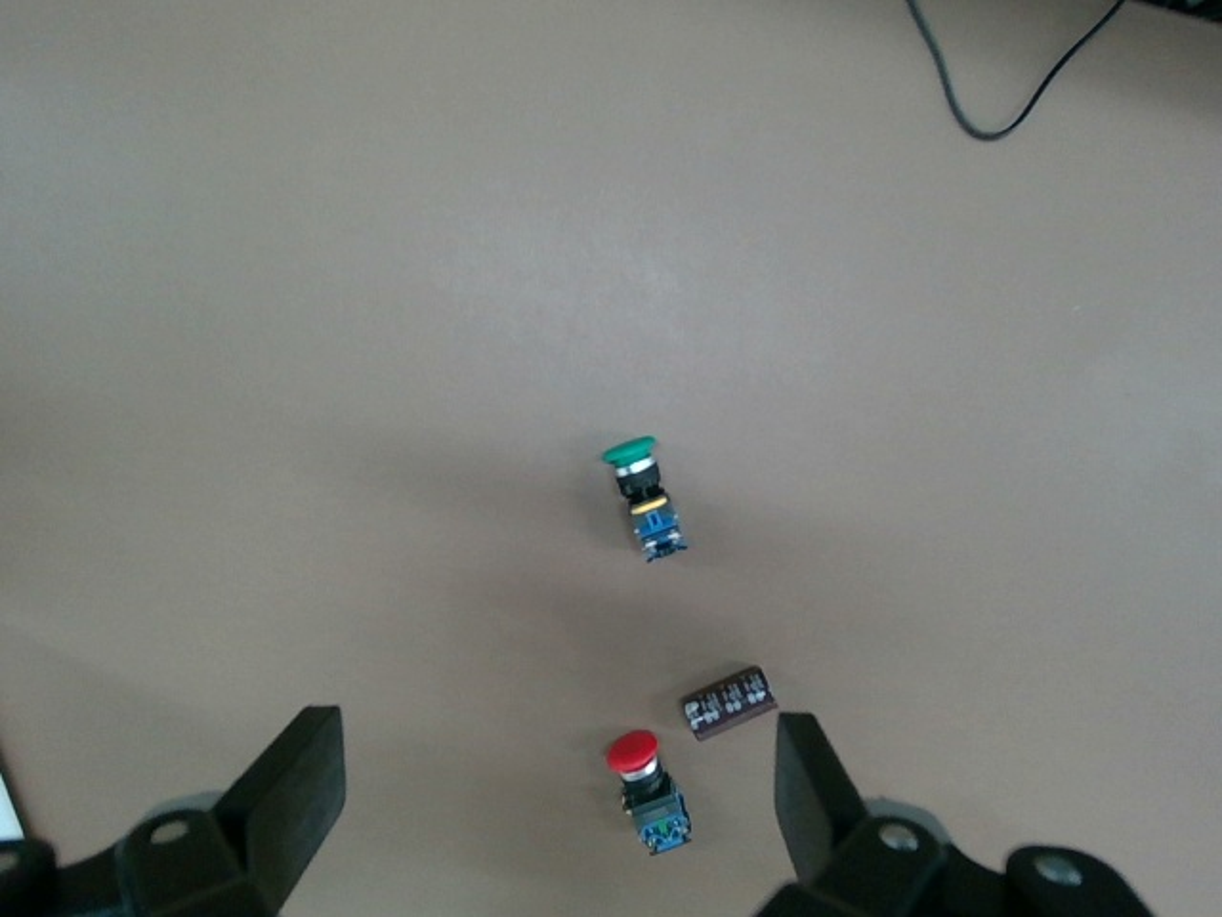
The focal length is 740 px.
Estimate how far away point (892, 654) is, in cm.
53.0
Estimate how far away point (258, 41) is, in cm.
48.5
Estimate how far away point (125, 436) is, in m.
0.513
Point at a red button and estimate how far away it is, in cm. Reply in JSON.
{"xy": [634, 749], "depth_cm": 51.4}
